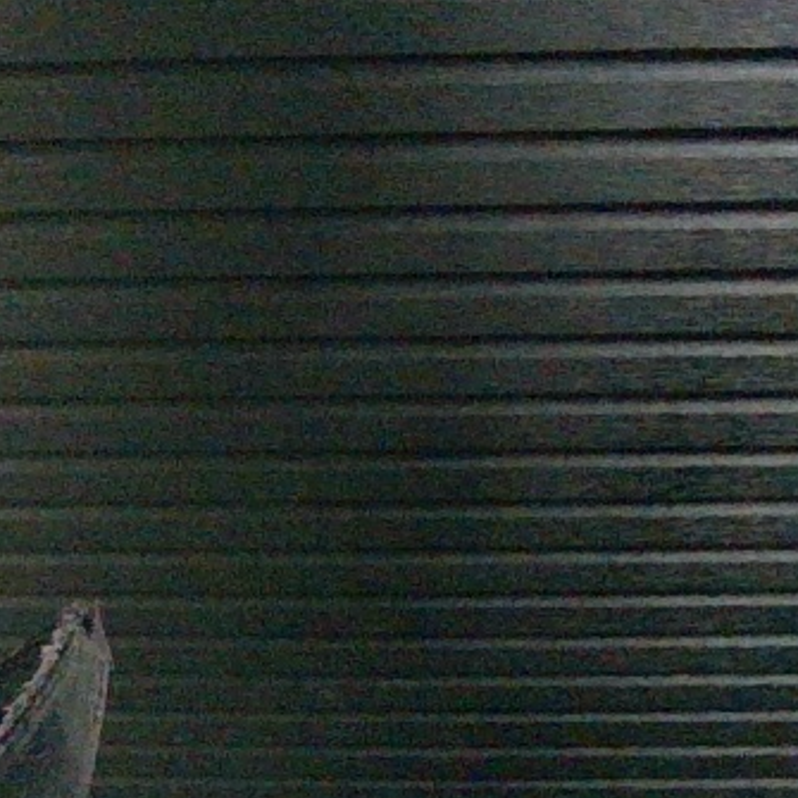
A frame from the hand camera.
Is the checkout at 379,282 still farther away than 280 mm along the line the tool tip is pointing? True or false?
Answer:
false
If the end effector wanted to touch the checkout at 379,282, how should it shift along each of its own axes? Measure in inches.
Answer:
0.6 in to the left, 2.2 in down and 8.4 in forward
